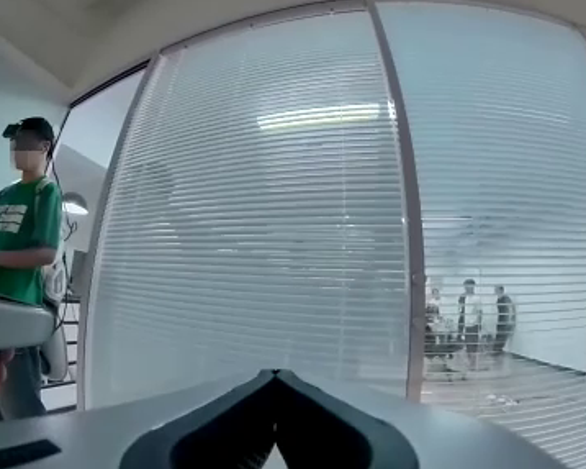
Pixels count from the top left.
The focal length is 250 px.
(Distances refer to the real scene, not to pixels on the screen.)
distance from the point at (102, 164) to the point at (326, 323) is roughly 1.232 m
The point at (59, 307) has a depth from the camera of 0.851 m.
The point at (100, 286) is more remote from the camera than the point at (326, 323) by 0.227 m.
Seen from the camera, of the point at (102, 164) and the point at (161, 202) the further one is the point at (102, 164).
The depth of the point at (208, 187) is 0.749 m.
